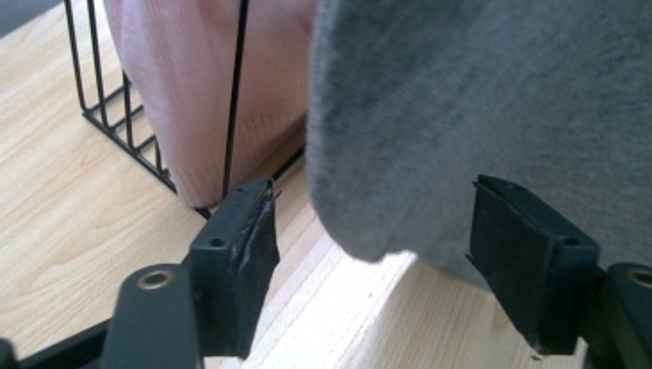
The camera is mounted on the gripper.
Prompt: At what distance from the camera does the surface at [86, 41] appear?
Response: In this image, the depth of the surface at [86, 41] is roughly 35.0 centimeters.

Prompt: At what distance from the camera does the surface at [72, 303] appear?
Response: In this image, the depth of the surface at [72, 303] is roughly 22.5 centimeters.

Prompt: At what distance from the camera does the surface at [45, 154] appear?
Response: In this image, the depth of the surface at [45, 154] is roughly 28.4 centimeters.

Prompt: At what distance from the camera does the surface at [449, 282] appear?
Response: In this image, the depth of the surface at [449, 282] is roughly 21.8 centimeters.

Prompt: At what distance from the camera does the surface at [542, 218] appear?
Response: In this image, the depth of the surface at [542, 218] is roughly 8.0 centimeters.

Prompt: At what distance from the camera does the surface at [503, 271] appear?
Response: In this image, the depth of the surface at [503, 271] is roughly 9.0 centimeters.

